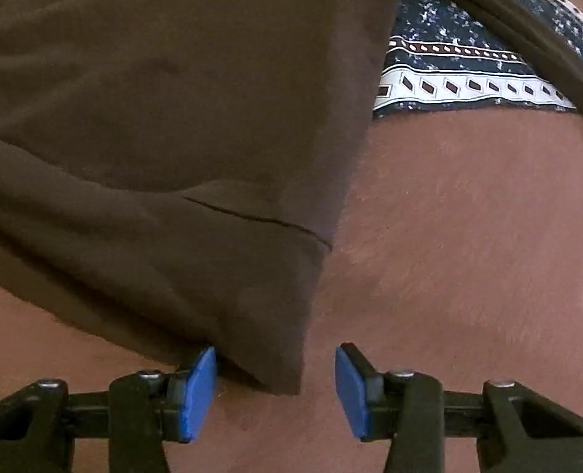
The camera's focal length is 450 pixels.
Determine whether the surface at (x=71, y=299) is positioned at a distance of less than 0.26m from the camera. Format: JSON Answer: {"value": true}
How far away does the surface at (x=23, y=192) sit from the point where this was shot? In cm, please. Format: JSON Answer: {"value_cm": 15.1}
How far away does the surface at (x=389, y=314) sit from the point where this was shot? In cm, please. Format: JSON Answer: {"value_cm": 19.1}
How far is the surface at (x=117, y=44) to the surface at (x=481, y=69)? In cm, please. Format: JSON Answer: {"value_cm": 23.5}
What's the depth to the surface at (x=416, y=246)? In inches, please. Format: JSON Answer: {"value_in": 8.3}
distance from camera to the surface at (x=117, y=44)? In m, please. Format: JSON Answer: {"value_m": 0.201}
